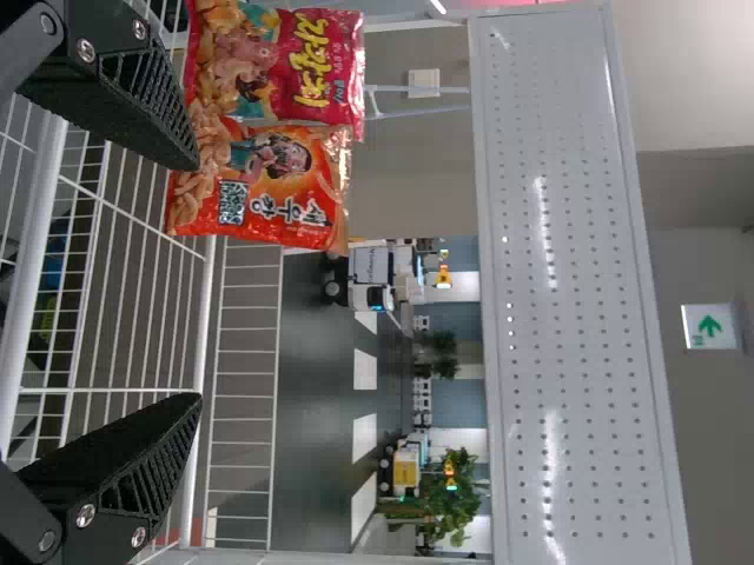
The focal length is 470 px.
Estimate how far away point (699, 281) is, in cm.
231.9
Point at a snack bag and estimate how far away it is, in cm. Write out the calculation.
Position in the image: (271, 64)
Edge pixels: (188, 59), (363, 75)
Apparent span = √((363 - 188)² + (75 - 59)²) = 176 px
True span ≈ 21.9 cm
Distance = focal length × true span / apparent span = 470 × 21.9 / 176 = 58.5 cm
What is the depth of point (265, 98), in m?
0.57
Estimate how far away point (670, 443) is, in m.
0.48
